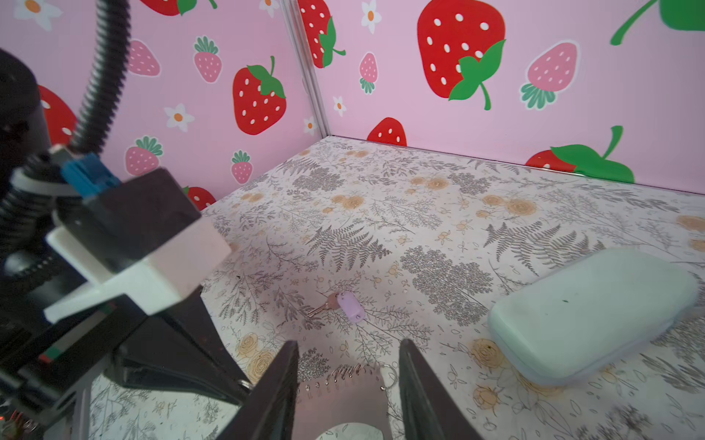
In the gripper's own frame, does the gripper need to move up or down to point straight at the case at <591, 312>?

down

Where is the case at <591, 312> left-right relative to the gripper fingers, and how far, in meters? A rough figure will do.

right 0.21 meters

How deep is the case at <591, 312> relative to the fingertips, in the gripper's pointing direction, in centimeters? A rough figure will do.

approx. 9 centimeters

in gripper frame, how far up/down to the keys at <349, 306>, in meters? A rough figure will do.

down 0.16 meters

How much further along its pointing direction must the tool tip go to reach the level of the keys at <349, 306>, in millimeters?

approx. 176 millimeters

